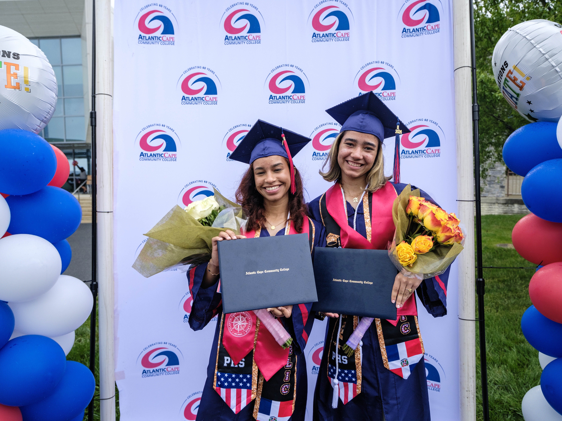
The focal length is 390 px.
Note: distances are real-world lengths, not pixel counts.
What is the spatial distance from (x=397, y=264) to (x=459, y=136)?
57.3 inches

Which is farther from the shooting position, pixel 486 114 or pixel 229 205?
pixel 486 114

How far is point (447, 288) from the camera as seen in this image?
2.88 m

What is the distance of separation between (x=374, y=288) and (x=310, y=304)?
13.5 inches

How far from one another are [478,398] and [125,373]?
3.04 metres

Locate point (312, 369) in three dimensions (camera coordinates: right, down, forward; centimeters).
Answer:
(26, 132, 326)

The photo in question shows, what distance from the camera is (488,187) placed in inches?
747

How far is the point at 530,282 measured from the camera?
1.92 m

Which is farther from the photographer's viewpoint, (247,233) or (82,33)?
(82,33)

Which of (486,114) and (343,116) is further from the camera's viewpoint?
(486,114)

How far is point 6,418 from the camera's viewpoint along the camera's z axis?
6.41 feet

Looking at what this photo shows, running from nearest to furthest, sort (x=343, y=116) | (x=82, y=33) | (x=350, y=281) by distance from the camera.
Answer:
(x=350, y=281), (x=343, y=116), (x=82, y=33)

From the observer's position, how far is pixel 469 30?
2765 millimetres

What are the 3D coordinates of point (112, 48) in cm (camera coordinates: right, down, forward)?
(-128, -123, 303)

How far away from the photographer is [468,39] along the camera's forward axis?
2.75 meters

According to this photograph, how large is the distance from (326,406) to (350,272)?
2.66 ft

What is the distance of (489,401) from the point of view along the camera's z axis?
3.42 metres

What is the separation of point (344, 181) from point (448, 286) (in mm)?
1427

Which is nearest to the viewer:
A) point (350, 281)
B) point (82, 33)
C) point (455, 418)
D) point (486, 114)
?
point (350, 281)

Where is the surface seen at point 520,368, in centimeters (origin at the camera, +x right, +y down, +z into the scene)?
(237, 157, 383)

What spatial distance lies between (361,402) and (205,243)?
1.16 metres

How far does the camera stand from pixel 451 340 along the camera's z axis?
9.95 ft

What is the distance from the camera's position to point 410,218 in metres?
1.90
